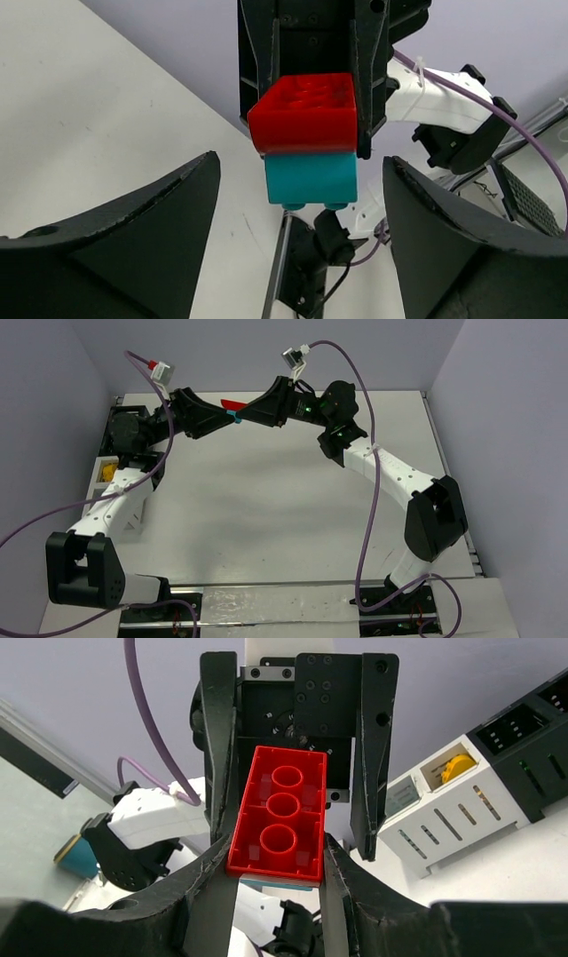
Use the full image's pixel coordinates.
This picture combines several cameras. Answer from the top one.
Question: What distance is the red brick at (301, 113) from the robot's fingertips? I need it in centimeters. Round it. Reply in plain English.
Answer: roughly 4cm

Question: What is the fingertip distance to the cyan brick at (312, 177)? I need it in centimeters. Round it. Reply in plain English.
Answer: 2cm.

